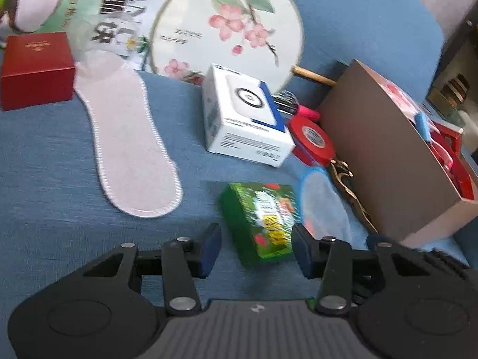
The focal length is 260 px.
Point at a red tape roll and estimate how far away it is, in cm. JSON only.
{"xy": [307, 133], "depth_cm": 30.4}
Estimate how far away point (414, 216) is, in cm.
22.6
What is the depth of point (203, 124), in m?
0.239
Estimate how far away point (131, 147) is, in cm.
17.0
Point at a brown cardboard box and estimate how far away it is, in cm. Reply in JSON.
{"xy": [411, 201], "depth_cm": 23.3}
